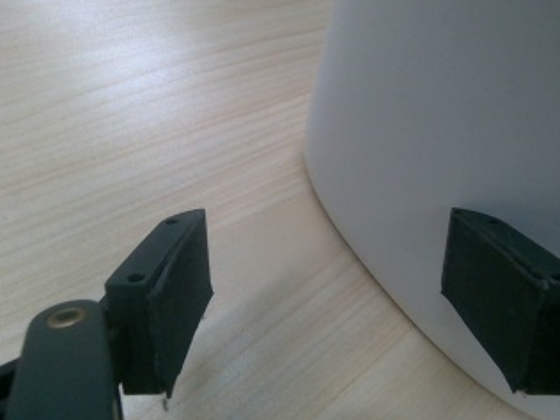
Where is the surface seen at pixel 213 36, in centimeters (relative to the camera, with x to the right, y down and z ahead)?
(-4.1, -10.8, 24.0)

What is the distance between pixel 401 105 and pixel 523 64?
0.03 m

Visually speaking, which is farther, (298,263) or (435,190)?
(298,263)

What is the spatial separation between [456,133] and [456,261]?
30 millimetres

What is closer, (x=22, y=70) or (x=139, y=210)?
(x=139, y=210)

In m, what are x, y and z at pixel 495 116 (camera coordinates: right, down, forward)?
(0.045, -0.020, 0.079)

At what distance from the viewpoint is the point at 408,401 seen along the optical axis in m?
0.13

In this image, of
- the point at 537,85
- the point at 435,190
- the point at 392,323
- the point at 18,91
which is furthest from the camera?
the point at 18,91

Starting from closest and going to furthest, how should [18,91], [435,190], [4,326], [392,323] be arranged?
[435,190] < [4,326] < [392,323] < [18,91]

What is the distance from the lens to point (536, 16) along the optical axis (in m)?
0.07

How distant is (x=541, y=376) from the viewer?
0.224ft

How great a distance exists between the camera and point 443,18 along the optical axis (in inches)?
3.14

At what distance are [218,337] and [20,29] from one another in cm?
20.4

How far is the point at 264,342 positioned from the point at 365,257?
0.05 m

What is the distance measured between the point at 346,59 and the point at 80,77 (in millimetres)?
150

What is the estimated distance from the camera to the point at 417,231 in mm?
114

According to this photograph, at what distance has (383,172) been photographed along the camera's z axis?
11.7 centimetres

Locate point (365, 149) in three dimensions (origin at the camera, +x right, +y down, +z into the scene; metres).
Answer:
(0.028, -0.019, 0.123)

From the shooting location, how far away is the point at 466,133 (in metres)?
0.09

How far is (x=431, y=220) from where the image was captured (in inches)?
4.14

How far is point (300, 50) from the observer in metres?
0.25

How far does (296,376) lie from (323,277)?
4.1cm

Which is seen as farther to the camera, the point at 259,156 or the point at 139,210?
the point at 259,156
